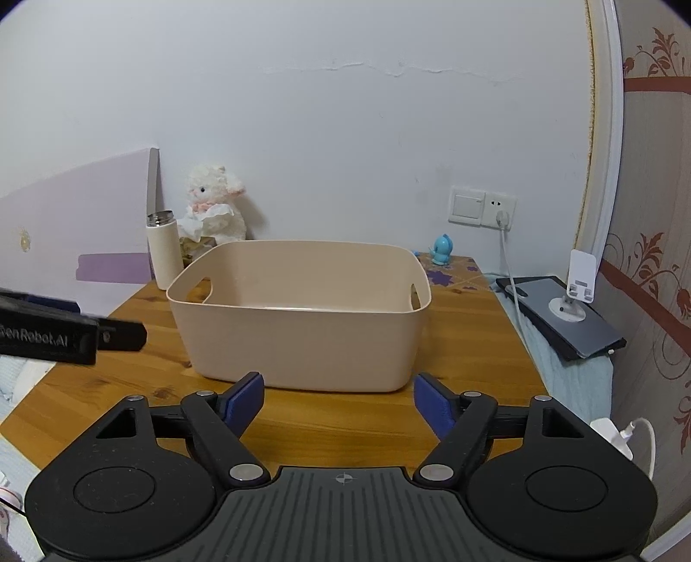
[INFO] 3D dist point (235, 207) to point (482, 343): 62.3cm
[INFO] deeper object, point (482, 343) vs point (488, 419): Point (482, 343)
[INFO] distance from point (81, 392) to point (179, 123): 69.3cm
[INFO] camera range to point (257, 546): 3.8cm
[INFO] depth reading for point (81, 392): 31.6cm
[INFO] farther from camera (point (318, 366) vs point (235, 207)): Point (235, 207)
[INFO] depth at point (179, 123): 67.2cm
